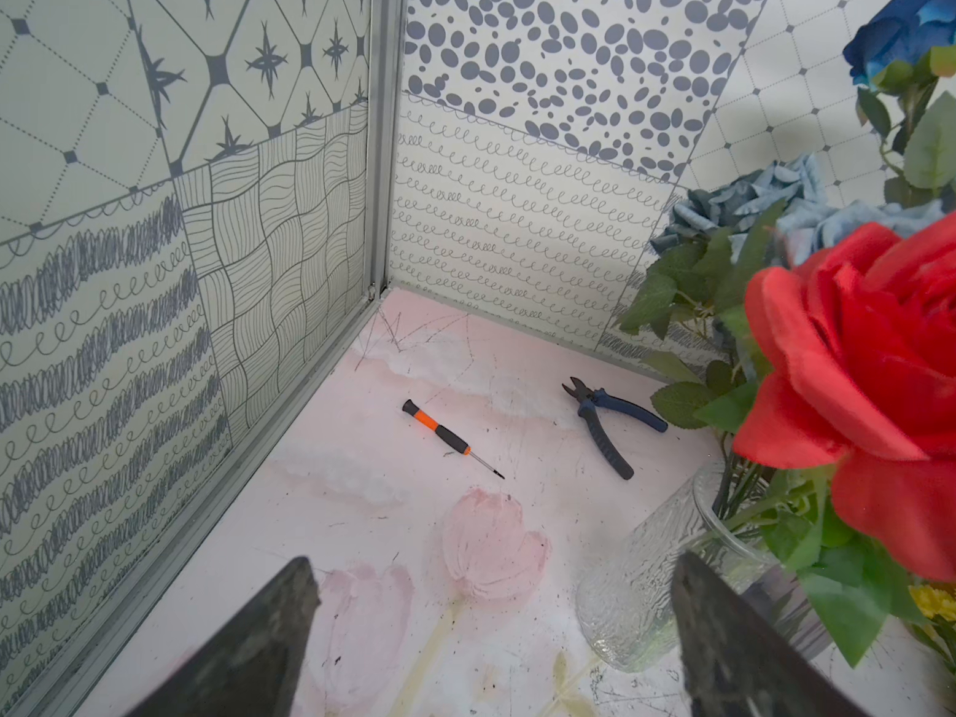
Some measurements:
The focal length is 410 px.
Input: Tell me the horizontal and vertical moves to align the end effector with the red rose at (925,340).
A: left by 3.7 inches; down by 1.9 inches B: right by 3.7 inches; up by 1.9 inches C: left by 3.7 inches; up by 1.9 inches D: right by 3.7 inches; down by 1.9 inches
Output: B
Input: How much left-right adjustment before the fingers are lined up with the screwdriver at (425,419)?
A: right by 3.2 inches B: left by 3.2 inches
Output: B
Input: What is the projected distance from the fingertips to the screwdriver at (425,419) along the approach direction?
A: 7.2 inches B: 13.3 inches C: 3.9 inches
Output: B
Input: find the forward offset of the red rose at (925,340) from the fingertips along the gripper's axis
A: 1.6 inches B: 0.7 inches C: 3.6 inches
Output: B
